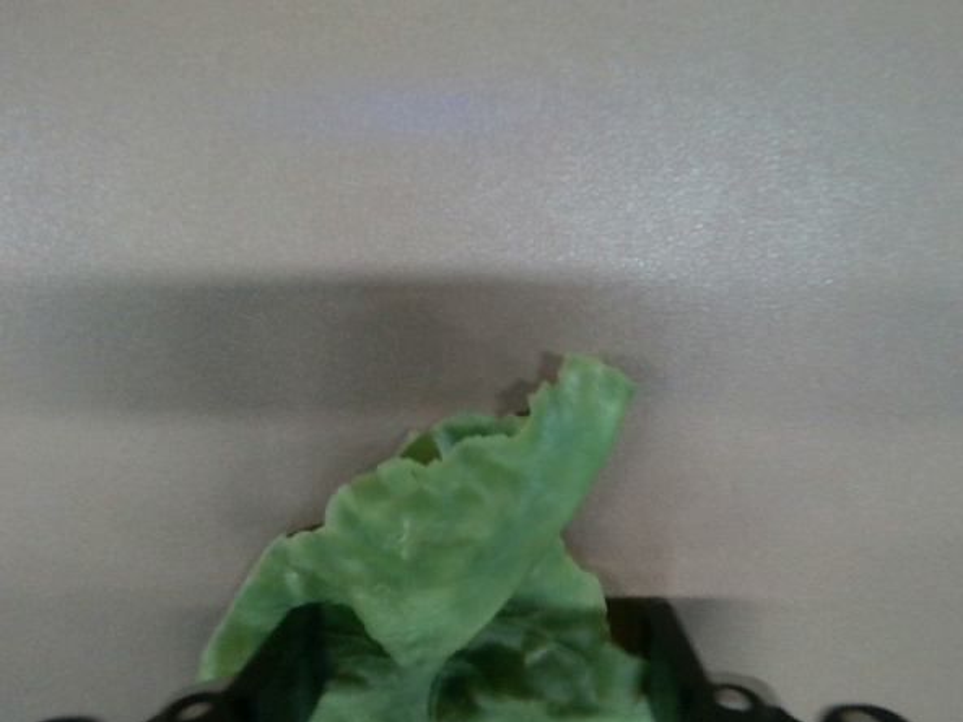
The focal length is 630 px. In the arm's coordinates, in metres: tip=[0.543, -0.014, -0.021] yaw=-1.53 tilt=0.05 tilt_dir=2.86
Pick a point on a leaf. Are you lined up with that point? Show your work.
Leaf: pixel (457, 569)
Going straight down, the gripper lands at: (483, 621)
Error right in the image ≈ -0.003 m
Error up in the image ≈ 0.027 m
Image right, in the arm's axes = (cos(yaw), sin(yaw)) = (cos(-1.53), sin(-1.53)) = (0.041, -0.999)
Image up, in the arm's axes = (-sin(yaw), cos(yaw)) = (0.999, 0.041)
Move = error right × image right + error up × image up = -0.003 × (0.041, -0.999) + 0.027 × (0.999, 0.041) = (0.027, 0.004) m
Target = tip + move = (0.543, -0.014) + (0.027, 0.004) = (0.570, -0.010) m
Distance to move = √(0.027² + 0.004²) = 0.027 m
Lined up (within 0.02 m)? 0.027 ≥ 0.02, so no
